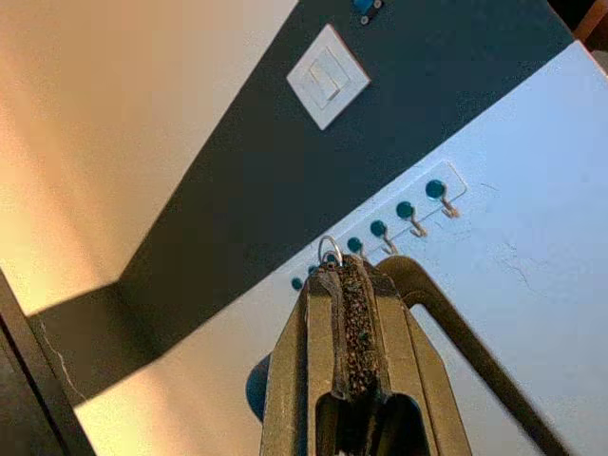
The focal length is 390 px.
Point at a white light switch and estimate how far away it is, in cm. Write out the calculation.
Pixel: (328, 76)
Edge pixels: (300, 102), (349, 52)
Size in pixels = √((349 - 300)² + (102 - 52)²) = 70 px
Real size ≈ 7.5 cm
Depth = focal length × real size / size in pixels = 390 × 7.5 / 70 = 41.8 cm
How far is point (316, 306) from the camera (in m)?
0.08
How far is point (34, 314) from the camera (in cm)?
77.7
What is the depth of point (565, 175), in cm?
30.9
